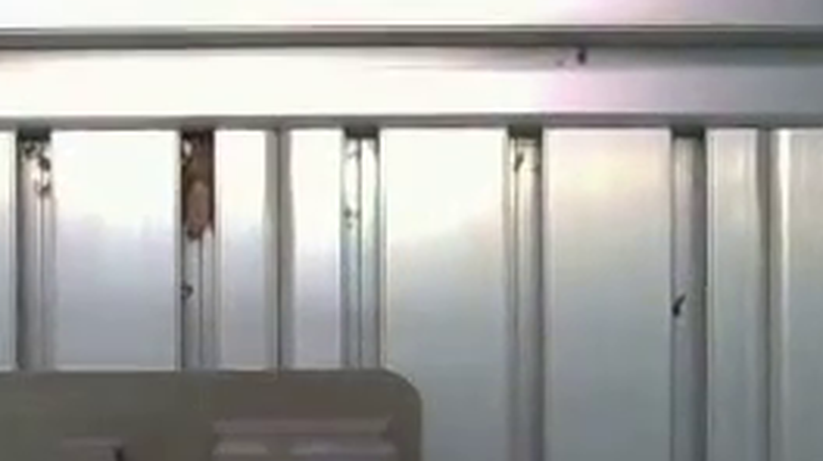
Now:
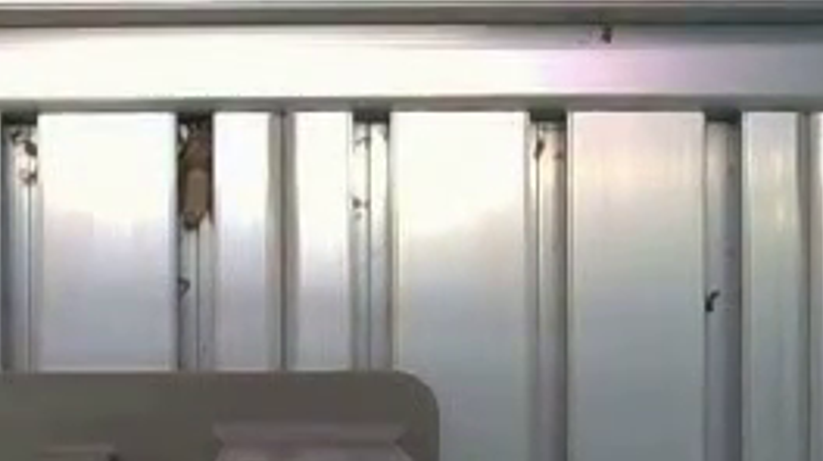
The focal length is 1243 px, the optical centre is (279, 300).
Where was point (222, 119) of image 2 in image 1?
[223, 136]
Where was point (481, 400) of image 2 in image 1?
[463, 398]
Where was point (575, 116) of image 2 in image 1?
[551, 133]
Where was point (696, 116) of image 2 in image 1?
[664, 133]
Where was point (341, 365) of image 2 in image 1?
[333, 365]
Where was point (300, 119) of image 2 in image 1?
[295, 136]
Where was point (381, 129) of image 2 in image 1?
[371, 144]
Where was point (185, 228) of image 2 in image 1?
[188, 238]
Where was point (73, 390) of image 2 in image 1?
[84, 388]
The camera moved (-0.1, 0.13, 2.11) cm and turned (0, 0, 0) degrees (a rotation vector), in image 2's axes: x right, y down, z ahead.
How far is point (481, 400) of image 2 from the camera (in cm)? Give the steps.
In image 1: (463, 398)
Lens distortion: small
With the camera's turn undone = (463, 398) rotated by (0, 0, 0) degrees = (463, 398)
Shift in x = 463 - 481 = -18 px
Pixels from centre = 463 - 279 = 184 px
Depth = (focal length * move right - pixels from centre * move ahead) / shift = (1243 * (-0.1) - 184 * 2.11) / (-18) = (-124.3 - 388.24) / (-18) = -512.54 / (-18) = 28.5 cm
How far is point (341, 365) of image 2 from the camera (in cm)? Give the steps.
In image 1: (333, 365)
Lens distortion: small
With the camera's turn undone = (333, 365) rotated by (0, 0, 0) degrees = (333, 365)
Shift in x = 333 - 341 = -8 px, too small to triangulate
Depth ~ 27.9 cm
